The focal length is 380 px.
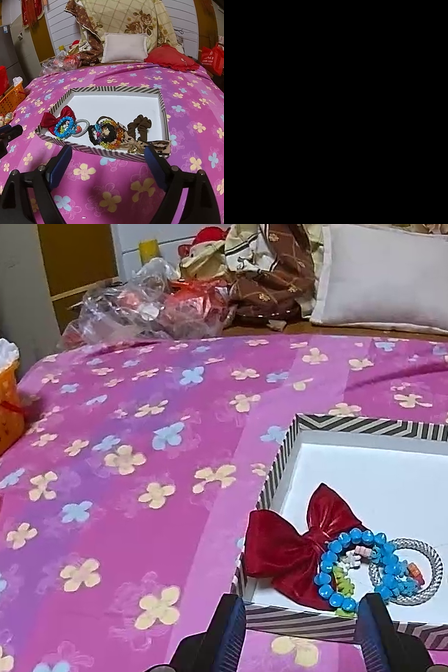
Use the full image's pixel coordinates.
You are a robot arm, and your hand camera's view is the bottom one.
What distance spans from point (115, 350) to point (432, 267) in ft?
2.63

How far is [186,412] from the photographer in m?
0.50

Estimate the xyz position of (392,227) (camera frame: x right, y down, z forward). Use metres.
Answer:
(0.428, -0.656, 0.861)

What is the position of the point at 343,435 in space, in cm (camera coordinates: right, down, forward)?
(12.0, -1.5, 36.8)

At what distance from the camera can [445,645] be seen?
6.84 inches

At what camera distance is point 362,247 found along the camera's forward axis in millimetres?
854

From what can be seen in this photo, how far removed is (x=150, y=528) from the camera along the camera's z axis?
33.0 centimetres

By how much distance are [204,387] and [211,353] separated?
0.518 feet

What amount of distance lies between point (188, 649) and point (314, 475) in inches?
10.85

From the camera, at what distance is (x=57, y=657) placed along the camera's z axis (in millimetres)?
233

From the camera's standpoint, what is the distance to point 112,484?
39.5cm

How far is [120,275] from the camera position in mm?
1212

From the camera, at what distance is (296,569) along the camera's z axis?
0.787 ft

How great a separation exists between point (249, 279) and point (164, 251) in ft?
1.37

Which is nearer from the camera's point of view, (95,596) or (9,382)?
(95,596)

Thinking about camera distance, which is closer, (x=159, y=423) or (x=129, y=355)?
(x=159, y=423)

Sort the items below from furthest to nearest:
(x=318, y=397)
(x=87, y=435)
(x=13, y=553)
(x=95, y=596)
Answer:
(x=87, y=435)
(x=318, y=397)
(x=13, y=553)
(x=95, y=596)
